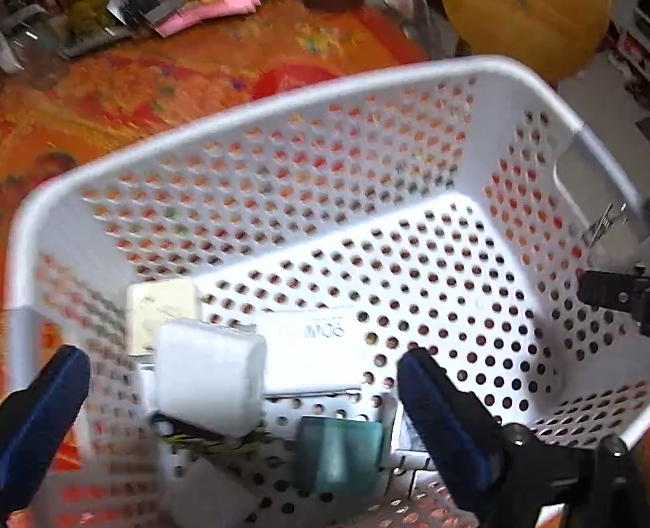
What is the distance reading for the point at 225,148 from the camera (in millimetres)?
199

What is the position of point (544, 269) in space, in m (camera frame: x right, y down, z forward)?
(0.156, 0.006, 0.249)

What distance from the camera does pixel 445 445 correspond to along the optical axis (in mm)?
85

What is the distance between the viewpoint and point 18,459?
0.186 feet

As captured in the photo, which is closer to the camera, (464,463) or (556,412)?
(464,463)

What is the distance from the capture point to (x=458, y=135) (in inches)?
10.16

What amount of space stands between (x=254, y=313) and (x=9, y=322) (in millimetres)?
158

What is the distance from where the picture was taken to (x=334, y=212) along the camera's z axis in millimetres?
278

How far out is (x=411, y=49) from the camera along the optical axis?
432mm

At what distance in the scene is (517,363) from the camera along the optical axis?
0.823 ft

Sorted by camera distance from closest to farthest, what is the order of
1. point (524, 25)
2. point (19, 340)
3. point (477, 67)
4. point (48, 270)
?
point (19, 340), point (48, 270), point (477, 67), point (524, 25)

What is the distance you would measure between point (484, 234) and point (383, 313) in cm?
10.6

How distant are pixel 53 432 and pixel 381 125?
221 mm

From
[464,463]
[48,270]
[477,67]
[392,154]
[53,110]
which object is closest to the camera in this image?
[464,463]

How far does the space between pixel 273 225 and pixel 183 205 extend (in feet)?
0.226

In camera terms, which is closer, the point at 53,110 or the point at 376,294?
the point at 376,294

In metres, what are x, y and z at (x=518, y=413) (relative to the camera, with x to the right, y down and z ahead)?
(0.137, 0.101, 0.237)

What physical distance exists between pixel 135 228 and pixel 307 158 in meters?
0.112

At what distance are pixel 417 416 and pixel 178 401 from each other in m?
0.132

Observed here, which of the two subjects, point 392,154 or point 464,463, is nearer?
point 464,463

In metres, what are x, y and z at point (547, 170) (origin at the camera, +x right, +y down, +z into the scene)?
(0.143, -0.055, 0.218)

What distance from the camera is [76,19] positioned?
411 millimetres

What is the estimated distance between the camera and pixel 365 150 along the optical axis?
241 mm
